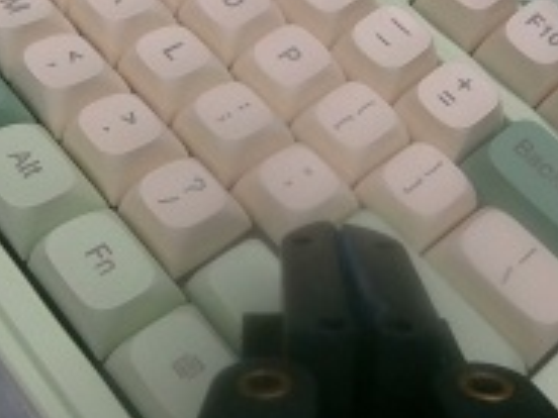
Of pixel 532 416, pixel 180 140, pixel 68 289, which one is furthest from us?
pixel 180 140

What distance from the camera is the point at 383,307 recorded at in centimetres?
8.0

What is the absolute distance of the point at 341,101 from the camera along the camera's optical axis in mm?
132

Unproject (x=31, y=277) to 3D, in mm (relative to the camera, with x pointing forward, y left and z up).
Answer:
(114, 43, -12)

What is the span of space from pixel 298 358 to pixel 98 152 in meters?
0.061

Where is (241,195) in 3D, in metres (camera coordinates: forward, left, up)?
(0.122, 0.007, 0.002)

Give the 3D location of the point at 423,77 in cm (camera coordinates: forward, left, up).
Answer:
(14.0, -3.0, 2.7)

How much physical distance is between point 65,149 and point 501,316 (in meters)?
0.085

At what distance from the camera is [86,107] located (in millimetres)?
123

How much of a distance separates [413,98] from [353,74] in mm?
14

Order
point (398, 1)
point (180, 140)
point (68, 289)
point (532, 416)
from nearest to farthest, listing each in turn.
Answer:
point (532, 416)
point (68, 289)
point (180, 140)
point (398, 1)

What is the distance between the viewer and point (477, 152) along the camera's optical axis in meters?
0.130

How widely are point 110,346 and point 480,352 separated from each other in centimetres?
5.9

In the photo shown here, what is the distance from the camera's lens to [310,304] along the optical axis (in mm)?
82

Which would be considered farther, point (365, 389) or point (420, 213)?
point (420, 213)

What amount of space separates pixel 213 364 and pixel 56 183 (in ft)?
0.140

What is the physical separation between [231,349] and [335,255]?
2.2 centimetres

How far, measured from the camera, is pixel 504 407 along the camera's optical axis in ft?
0.220

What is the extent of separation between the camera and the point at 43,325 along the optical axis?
107mm

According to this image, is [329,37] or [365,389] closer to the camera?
[365,389]

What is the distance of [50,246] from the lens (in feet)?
0.353

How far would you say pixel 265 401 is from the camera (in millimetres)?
68

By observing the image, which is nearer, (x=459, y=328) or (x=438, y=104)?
(x=459, y=328)
